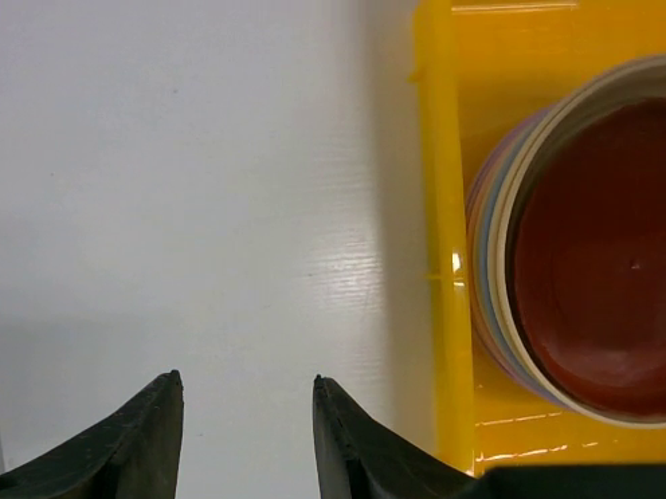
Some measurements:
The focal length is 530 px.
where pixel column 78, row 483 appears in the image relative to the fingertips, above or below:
below
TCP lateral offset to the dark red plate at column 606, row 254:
right 19.4 cm
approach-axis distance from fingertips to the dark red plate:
13.4 cm
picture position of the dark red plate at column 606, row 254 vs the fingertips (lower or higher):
higher
